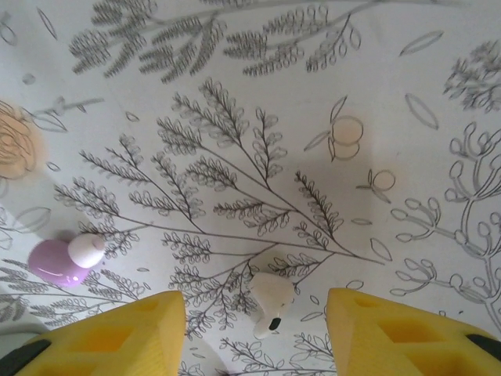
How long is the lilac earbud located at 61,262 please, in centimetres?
2.6cm
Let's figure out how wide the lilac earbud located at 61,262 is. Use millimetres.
17mm
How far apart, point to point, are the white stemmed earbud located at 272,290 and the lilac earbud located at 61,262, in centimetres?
7.7cm
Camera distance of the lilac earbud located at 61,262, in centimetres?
11.0cm
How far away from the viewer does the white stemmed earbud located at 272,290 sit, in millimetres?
109mm
